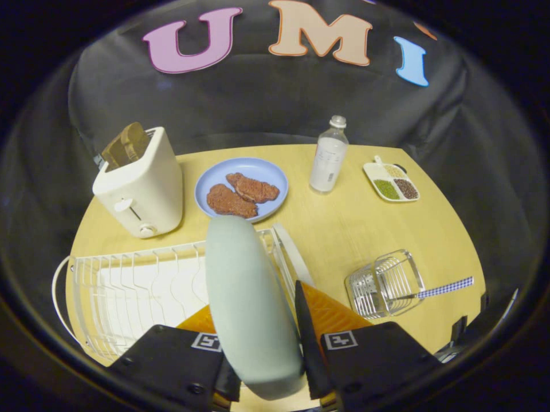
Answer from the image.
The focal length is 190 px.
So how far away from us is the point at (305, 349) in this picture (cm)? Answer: ~5.7 centimeters
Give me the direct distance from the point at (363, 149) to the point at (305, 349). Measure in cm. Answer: ~72.3 centimeters
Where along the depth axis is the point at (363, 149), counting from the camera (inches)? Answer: ~24.5 inches
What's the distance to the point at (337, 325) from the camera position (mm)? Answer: ~75 millimeters
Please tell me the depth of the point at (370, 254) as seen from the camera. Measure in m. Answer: ~0.336 meters
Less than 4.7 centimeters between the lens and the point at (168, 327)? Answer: no
